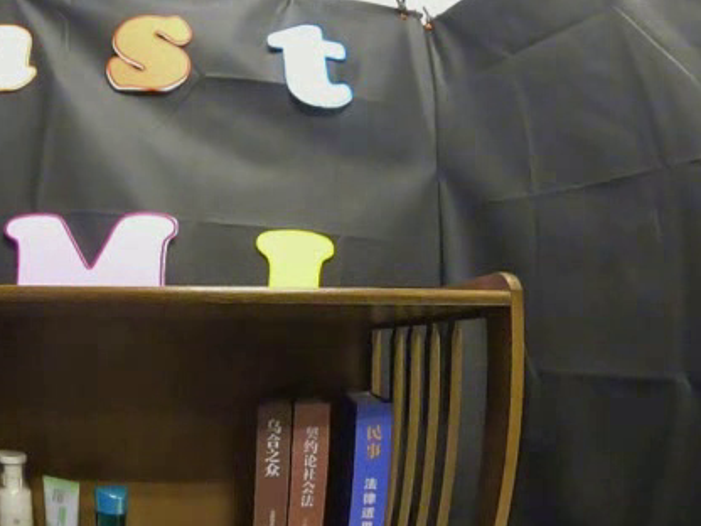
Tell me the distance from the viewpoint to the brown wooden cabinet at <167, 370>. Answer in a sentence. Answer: The camera is separated from the brown wooden cabinet at <167, 370> by 66.4 cm.
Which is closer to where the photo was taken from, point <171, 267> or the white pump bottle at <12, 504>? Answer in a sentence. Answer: Comparing point <171, 267> with the white pump bottle at <12, 504>, the nearer to the camera is the white pump bottle at <12, 504>.
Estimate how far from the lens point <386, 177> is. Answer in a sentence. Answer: The image puts point <386, 177> at a depth of 128.4 cm.
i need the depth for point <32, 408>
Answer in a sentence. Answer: Judging by eye, point <32, 408> is 60.3 cm from the camera.
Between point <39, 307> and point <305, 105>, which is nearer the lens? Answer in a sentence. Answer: Comparing point <305, 105> with point <39, 307>, the nearer to the camera is point <39, 307>.
